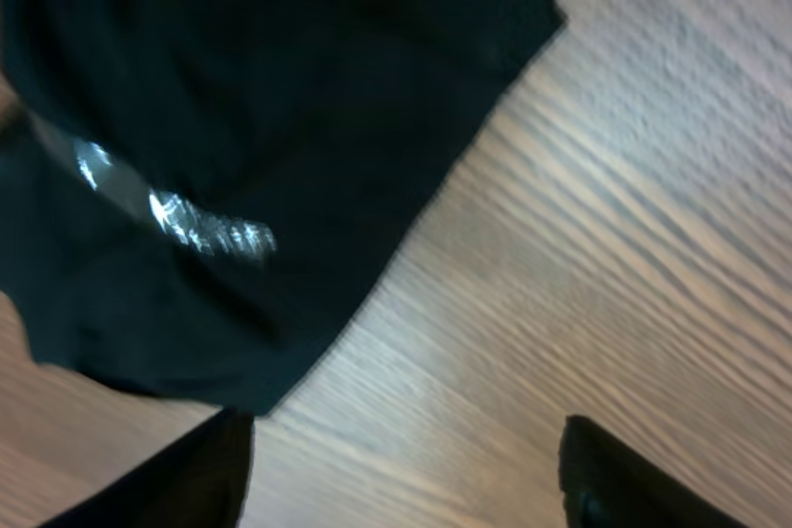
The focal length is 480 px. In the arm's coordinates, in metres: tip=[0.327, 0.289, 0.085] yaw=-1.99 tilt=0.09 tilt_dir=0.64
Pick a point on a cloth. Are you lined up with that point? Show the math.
Cloth: at (292, 110)
Spot straight below the gripper: (423, 257)
Gap right in the picture ≈ -0.046 m
Gap up in the picture ≈ 0.053 m
Picture right, in the arm's axes = (cos(yaw), sin(yaw)) = (cos(-1.99), sin(-1.99)) = (-0.407, -0.913)
Picture up, in the arm's axes = (-sin(yaw), cos(yaw)) = (0.913, -0.407)
Move = gap right × picture right + gap up × picture up = -0.046 × (-0.407, -0.913) + 0.053 × (0.913, -0.407) = (0.067, 0.020) m
Target = tip + move = (0.327, 0.289) + (0.067, 0.020) = (0.394, 0.309) m
Distance to move = √(0.067² + 0.020²) = 0.070 m
Lined up (within 0.02 m)? 0.070 ≥ 0.02, so no
